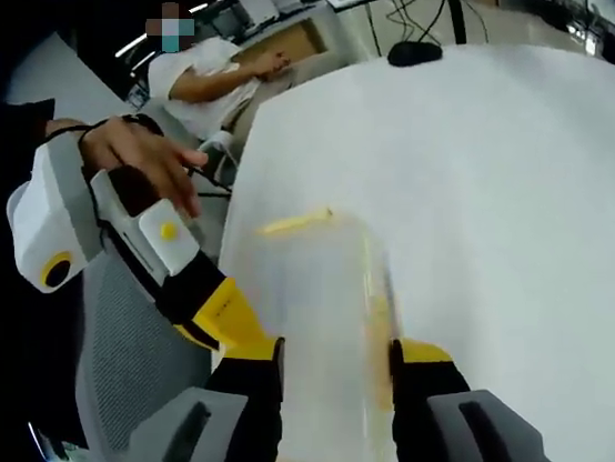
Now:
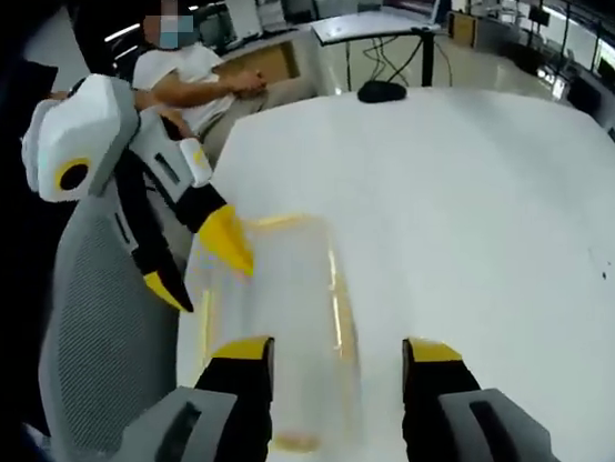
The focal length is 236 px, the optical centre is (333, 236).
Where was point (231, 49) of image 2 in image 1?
[249, 36]
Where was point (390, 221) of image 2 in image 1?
[437, 211]
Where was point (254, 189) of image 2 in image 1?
[281, 181]
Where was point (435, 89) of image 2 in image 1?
[471, 46]
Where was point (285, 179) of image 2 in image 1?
[313, 166]
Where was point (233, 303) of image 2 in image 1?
[264, 314]
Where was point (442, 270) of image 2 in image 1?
[499, 273]
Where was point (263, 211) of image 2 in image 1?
[291, 207]
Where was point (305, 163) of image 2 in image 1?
[334, 145]
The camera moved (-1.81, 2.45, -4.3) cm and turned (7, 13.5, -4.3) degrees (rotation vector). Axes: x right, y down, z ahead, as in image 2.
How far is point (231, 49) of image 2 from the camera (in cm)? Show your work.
Same point in image 1: (249, 36)
Lens distortion: too large to triangulate
Depth by eye ≈ 126.1 cm
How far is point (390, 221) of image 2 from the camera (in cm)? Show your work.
Same point in image 1: (437, 211)
Lens distortion: too large to triangulate
Depth by eye ≈ 25.7 cm
